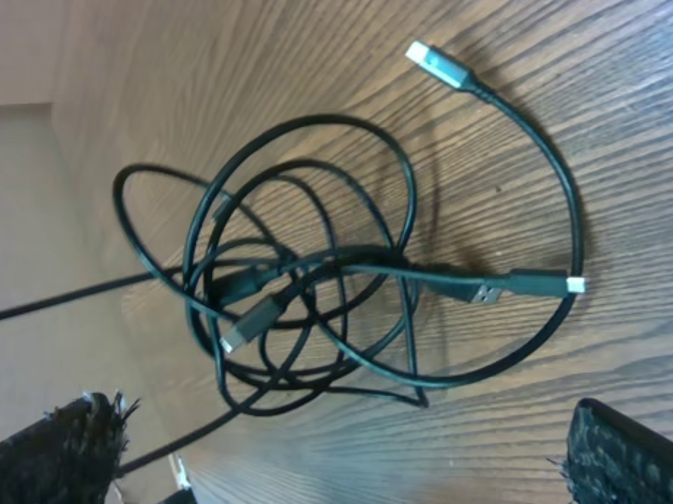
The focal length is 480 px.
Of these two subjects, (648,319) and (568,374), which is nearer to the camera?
(648,319)

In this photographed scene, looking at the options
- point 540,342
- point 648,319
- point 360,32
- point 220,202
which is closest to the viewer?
point 648,319

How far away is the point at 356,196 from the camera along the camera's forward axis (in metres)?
0.313

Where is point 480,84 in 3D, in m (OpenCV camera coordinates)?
(0.068, -0.079, 0.220)

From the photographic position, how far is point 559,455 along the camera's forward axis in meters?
0.249

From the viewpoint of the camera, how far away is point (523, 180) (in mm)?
221

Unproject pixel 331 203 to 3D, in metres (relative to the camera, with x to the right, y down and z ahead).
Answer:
(-0.003, -0.034, 0.335)

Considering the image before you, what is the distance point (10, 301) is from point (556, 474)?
0.898m

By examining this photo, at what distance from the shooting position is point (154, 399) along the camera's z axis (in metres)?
0.915

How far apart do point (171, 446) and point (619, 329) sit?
2.772ft

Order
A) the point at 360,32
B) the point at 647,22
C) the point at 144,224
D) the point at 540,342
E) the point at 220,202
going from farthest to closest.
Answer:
the point at 144,224, the point at 220,202, the point at 360,32, the point at 540,342, the point at 647,22

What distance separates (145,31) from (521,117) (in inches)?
16.71

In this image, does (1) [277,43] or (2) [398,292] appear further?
(1) [277,43]

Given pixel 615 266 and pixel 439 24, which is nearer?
pixel 615 266

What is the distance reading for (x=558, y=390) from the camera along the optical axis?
23.8 centimetres

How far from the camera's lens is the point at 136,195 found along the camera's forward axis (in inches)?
25.59

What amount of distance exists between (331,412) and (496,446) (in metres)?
0.171

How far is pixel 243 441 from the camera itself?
61.0 centimetres

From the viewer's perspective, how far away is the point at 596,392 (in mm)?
223

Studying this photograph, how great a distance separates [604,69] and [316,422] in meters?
0.372

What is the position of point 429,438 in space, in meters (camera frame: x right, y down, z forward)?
(0.064, 0.129, 0.327)

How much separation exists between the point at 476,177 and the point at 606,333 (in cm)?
9.6

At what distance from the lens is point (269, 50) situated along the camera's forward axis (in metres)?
0.339
